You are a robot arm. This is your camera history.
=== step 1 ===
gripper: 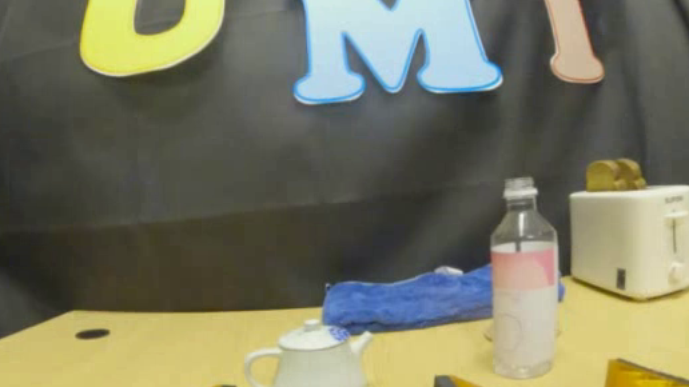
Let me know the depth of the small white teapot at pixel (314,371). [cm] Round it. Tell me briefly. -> 33cm or so.
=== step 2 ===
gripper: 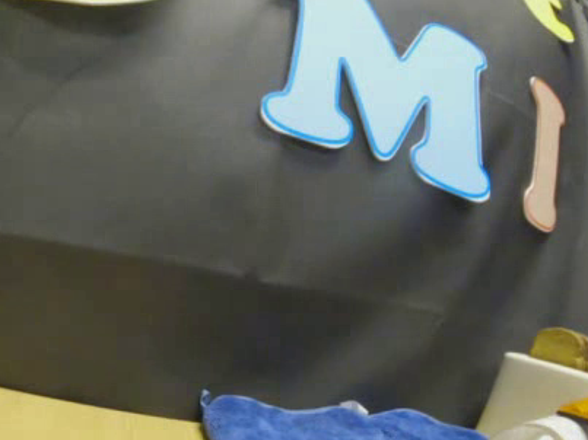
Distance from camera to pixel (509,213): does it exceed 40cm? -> yes
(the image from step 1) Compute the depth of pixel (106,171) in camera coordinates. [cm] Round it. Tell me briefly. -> That's 69cm.
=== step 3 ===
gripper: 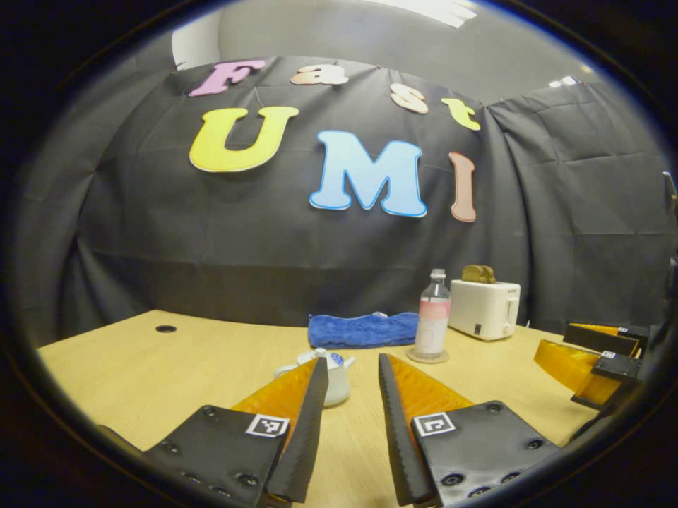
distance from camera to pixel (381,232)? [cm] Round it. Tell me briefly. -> Looks like 68cm.
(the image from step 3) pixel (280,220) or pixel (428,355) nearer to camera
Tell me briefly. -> That's pixel (428,355).
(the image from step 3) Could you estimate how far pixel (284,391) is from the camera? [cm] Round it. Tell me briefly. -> Maybe 9cm.
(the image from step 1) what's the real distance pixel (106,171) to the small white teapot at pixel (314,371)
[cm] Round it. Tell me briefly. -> About 58cm apart.
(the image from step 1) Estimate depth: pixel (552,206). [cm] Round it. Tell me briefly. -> The depth is 74cm.
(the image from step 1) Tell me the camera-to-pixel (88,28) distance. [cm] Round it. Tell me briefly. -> It's 70cm away.
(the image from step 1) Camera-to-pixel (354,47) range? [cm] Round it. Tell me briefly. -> Pixel (354,47) sits about 74cm away.
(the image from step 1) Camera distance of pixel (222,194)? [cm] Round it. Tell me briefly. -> I'd say 70cm.
